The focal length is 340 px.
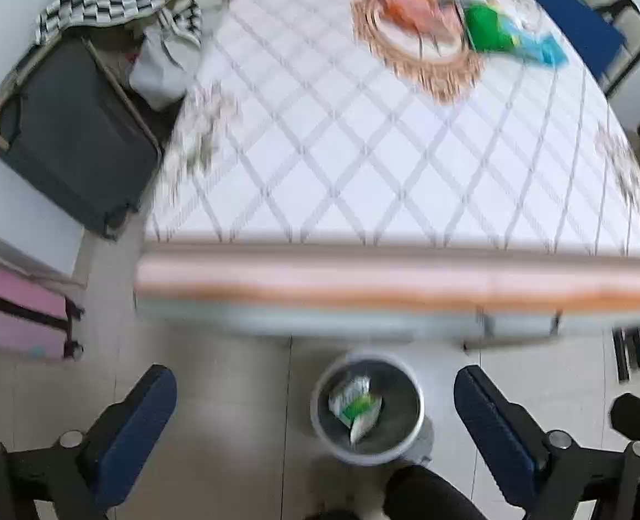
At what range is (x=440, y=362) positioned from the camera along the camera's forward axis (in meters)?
0.929

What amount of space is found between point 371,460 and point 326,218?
0.562 metres

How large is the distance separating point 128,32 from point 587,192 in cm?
125.6

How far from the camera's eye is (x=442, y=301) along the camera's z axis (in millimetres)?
278

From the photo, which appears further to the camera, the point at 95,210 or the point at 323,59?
the point at 95,210

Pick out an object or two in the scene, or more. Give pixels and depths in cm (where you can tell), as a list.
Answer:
- blue chair (581, 21)
- pink suitcase (7, 314)
- orange wrapper (413, 7): 37.2 cm
- table (366, 170): 32.5 cm
- green packet (487, 27): 37.0 cm
- dark open suitcase (74, 137): 74.8 cm

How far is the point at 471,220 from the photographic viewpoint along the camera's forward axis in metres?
0.304

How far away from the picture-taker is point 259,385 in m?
0.913

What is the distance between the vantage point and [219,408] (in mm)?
886

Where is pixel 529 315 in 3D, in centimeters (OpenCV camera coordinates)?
(19.7, 5.1, 27.2)

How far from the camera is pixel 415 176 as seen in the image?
0.321 meters

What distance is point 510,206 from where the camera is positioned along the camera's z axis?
0.308 m

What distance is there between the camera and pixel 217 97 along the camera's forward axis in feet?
1.214

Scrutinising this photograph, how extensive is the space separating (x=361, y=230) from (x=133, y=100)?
103.8 centimetres

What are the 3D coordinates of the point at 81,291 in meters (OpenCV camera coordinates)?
(-0.876, 0.112, 1.017)

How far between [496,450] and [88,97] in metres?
1.128

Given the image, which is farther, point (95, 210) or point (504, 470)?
point (95, 210)

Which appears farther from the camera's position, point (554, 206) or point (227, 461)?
point (227, 461)
